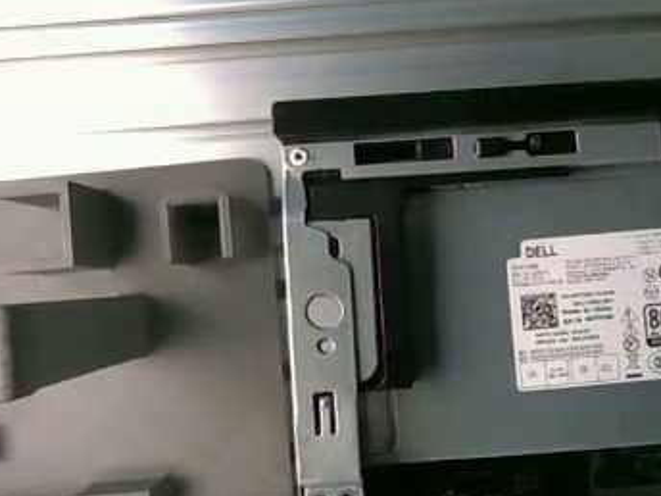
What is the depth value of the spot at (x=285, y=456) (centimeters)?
That's 37.3 cm.
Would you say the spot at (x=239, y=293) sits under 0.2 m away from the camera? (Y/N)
N
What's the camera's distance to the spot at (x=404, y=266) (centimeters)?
It's roughly 20.8 cm from the lens.
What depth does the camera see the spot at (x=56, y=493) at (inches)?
It's 15.1 in away.
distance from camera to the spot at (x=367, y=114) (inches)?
The camera is 8.1 in from the spot at (x=367, y=114).
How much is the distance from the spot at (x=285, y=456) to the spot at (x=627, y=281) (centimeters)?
Estimated: 21.6 cm.
